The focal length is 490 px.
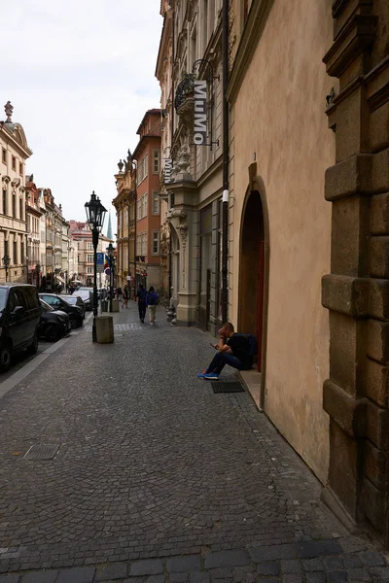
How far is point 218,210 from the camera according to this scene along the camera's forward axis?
48.3ft

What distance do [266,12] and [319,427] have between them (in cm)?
568

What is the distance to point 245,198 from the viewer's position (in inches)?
348

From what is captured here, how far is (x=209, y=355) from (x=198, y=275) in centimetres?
747

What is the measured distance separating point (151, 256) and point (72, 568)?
40.5 m

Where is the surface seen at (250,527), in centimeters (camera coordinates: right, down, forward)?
(43, 181, 378)

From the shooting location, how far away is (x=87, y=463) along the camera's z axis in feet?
16.7

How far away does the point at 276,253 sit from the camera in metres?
6.25

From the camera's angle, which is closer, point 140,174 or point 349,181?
point 349,181

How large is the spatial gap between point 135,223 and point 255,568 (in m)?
48.0

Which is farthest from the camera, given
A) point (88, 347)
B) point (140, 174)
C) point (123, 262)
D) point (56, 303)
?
point (123, 262)

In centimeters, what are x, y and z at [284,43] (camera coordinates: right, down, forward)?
(107, -296, 586)

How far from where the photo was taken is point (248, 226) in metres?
9.34

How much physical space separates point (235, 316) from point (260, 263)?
1.78 metres

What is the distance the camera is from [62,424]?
6.40 meters

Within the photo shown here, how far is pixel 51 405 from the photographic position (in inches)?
288

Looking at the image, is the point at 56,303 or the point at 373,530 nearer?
the point at 373,530

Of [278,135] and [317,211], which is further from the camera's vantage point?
[278,135]

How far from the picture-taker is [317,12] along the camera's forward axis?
4.57 m

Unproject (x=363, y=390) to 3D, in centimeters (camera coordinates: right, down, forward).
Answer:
(123, 72, 360)

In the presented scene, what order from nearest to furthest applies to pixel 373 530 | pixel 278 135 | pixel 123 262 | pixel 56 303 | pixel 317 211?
pixel 373 530, pixel 317 211, pixel 278 135, pixel 56 303, pixel 123 262

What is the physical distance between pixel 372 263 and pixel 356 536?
6.47 ft

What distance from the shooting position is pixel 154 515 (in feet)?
13.1
